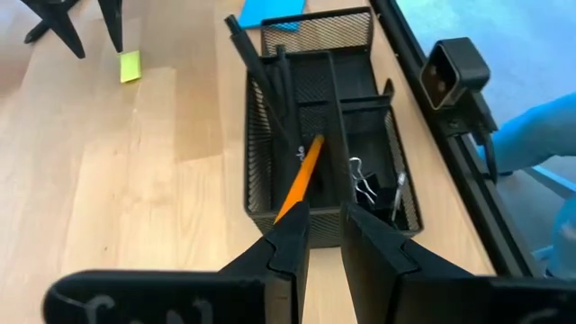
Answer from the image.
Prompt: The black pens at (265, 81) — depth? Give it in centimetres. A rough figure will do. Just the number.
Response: 18

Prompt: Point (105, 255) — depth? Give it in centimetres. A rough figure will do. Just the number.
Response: 24

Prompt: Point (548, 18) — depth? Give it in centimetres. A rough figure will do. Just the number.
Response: 123

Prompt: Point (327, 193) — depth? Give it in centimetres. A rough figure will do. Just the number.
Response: 23

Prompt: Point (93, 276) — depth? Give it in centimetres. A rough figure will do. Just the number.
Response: 3

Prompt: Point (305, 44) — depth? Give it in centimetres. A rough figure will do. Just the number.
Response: 32

